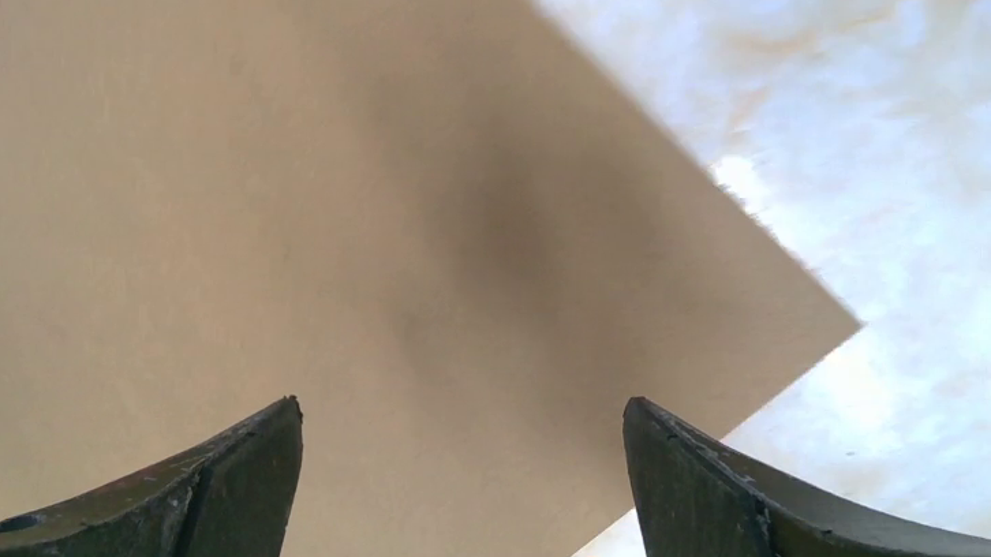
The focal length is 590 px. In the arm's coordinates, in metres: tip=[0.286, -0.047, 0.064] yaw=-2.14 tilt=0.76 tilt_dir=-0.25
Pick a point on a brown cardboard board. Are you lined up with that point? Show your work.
Brown cardboard board: pixel (258, 197)
Spot straight below the gripper: (508, 367)
Error right in the picture ≈ -0.090 m
Error up in the picture ≈ 0.055 m
Picture right, in the arm's axes = (cos(yaw), sin(yaw)) = (cos(-2.14), sin(-2.14)) = (-0.539, -0.842)
Picture up, in the arm's axes = (-sin(yaw), cos(yaw)) = (0.842, -0.539)
Move = error right × picture right + error up × picture up = -0.090 × (-0.539, -0.842) + 0.055 × (0.842, -0.539) = (0.095, 0.046) m
Target = tip + move = (0.286, -0.047) + (0.095, 0.046) = (0.381, -0.001) m
Length of the move = √(0.095² + 0.046²) = 0.106 m
Lined up (within 0.02 m)? 0.106 ≥ 0.02, so no
